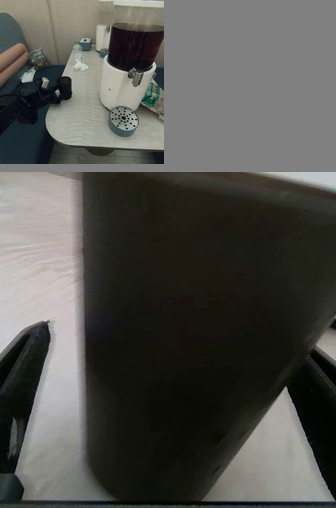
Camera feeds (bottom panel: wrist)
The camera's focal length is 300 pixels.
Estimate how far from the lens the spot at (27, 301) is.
22.3 centimeters.
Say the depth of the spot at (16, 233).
34.9 centimeters.
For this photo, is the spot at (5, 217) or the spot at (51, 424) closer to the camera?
The spot at (51, 424).
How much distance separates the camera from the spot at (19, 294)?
22.9 centimeters.
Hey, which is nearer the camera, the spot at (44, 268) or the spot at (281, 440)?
The spot at (281, 440).
